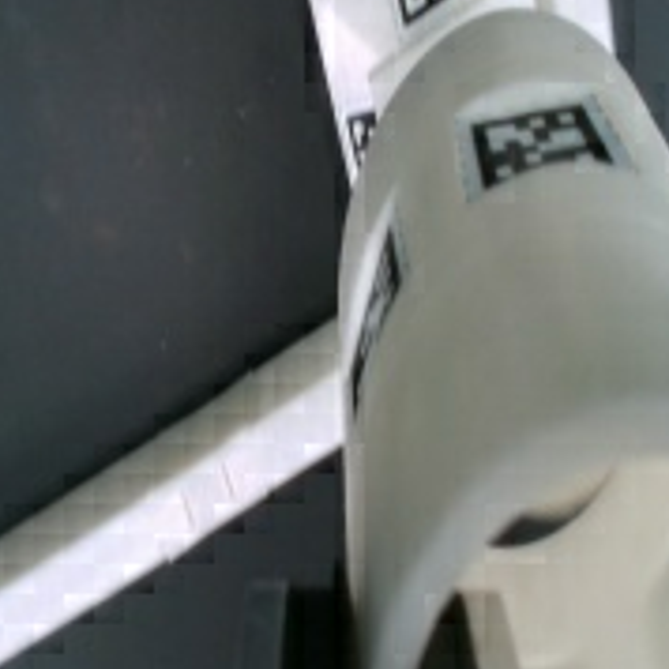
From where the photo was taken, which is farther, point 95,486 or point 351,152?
point 95,486

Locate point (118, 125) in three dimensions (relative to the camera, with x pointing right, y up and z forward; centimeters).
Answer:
(-9.3, 5.1, 25.6)

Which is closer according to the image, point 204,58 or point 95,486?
point 204,58

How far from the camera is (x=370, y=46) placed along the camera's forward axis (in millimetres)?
238

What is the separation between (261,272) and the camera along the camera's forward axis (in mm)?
276

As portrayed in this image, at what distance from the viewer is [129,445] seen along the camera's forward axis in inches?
11.54

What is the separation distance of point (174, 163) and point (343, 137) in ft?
0.247

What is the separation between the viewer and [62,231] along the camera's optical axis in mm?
266

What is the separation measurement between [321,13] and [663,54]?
6.05 inches

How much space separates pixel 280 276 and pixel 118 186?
7.4 centimetres

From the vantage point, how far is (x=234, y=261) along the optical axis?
0.274 meters

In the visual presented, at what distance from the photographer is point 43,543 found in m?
0.286

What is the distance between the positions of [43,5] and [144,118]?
4.6cm

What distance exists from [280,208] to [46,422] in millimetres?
128

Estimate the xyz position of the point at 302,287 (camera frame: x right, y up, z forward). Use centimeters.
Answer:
(-1.5, 1.2, 27.9)

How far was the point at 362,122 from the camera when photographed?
246 mm

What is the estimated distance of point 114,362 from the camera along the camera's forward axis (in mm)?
282

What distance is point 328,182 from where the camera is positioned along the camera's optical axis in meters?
0.267

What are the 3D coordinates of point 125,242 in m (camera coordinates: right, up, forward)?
(-0.094, 0.023, 0.269)

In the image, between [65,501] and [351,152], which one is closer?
[351,152]

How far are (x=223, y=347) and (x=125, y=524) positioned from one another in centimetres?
6.3
